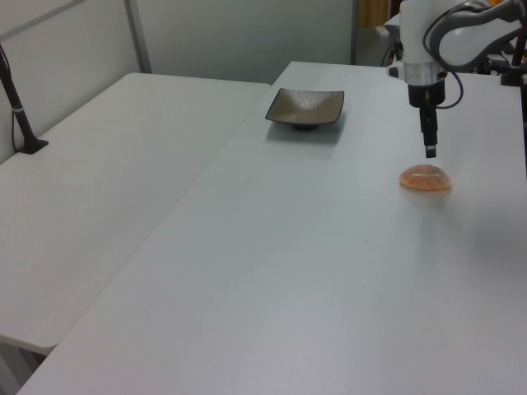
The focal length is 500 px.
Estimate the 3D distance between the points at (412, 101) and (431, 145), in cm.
10.3
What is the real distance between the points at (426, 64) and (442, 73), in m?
0.043
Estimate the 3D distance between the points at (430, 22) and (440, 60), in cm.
10.3
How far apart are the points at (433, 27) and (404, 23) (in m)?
0.056
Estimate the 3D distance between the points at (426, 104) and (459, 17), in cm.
21.9
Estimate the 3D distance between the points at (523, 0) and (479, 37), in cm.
8.3
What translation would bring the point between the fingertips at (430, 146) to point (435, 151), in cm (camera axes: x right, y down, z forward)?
-0.5, 1.6, -4.9
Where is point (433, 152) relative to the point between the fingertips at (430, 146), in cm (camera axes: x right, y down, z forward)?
-1.1, 1.8, -5.4
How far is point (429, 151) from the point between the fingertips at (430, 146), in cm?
6.0
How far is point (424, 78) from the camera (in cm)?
103.0
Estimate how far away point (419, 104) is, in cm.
107.5
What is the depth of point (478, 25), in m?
0.861
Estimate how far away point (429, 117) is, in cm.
106.8
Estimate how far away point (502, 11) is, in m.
0.839
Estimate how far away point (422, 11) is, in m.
0.961
